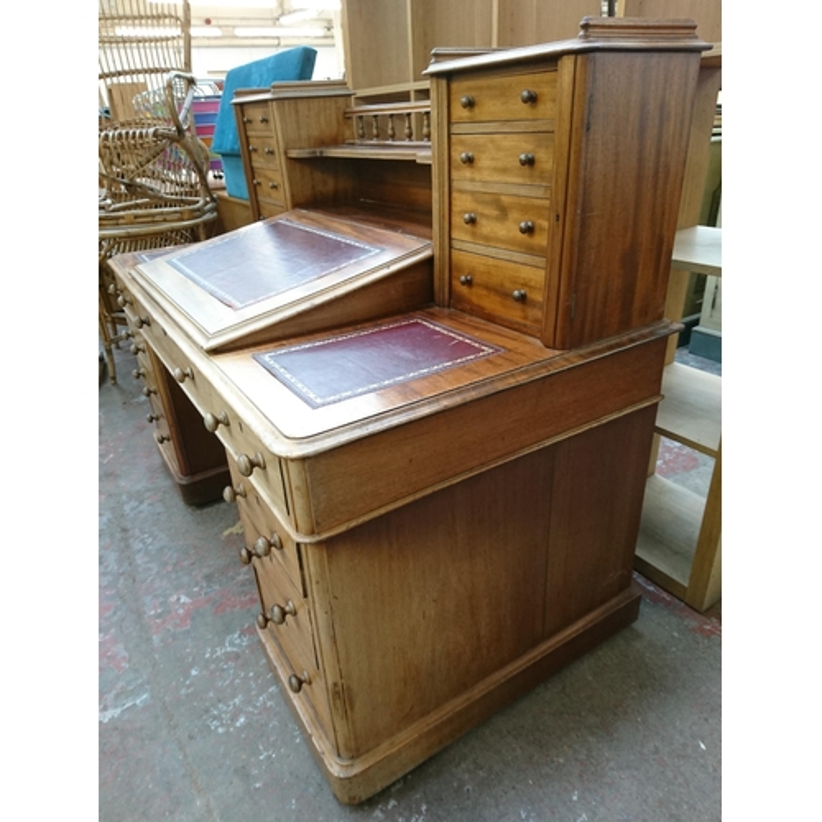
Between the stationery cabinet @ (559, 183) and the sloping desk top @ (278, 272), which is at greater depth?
sloping desk top

